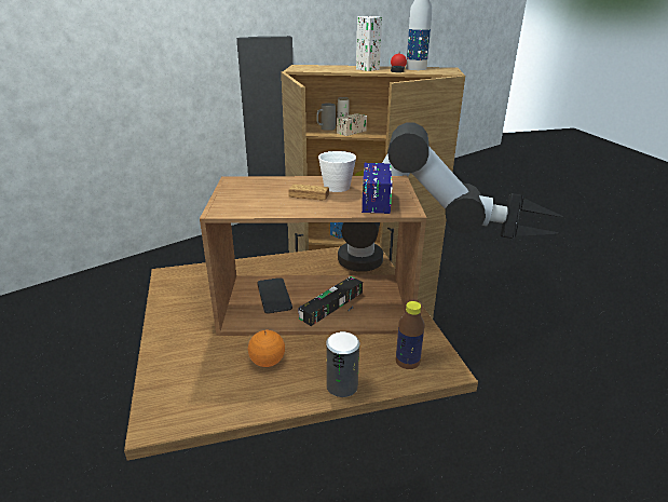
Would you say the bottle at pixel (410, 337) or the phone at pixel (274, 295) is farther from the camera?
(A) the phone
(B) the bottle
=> (A)
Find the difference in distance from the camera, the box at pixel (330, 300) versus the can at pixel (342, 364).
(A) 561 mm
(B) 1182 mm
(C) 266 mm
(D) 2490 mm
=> (C)
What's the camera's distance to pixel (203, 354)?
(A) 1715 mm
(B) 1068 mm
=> (B)
